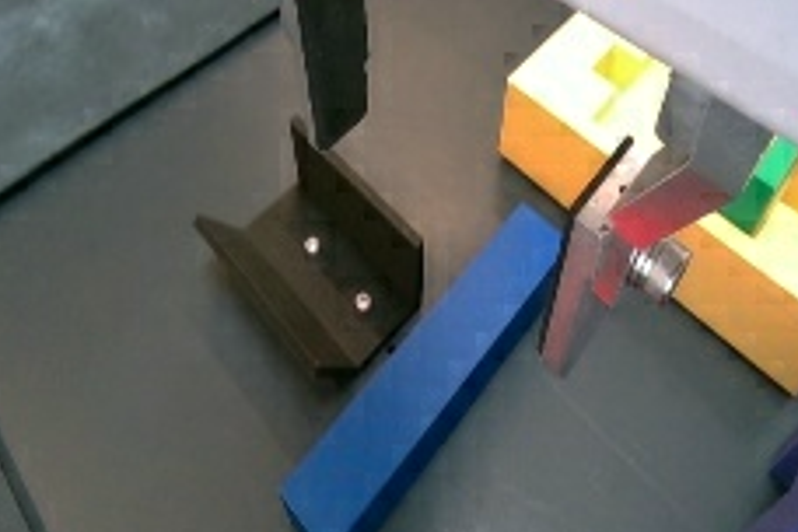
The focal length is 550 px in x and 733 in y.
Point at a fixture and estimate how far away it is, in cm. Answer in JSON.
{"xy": [316, 274], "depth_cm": 36.1}
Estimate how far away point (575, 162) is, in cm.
36.4
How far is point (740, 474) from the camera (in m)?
0.31
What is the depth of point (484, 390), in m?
0.33
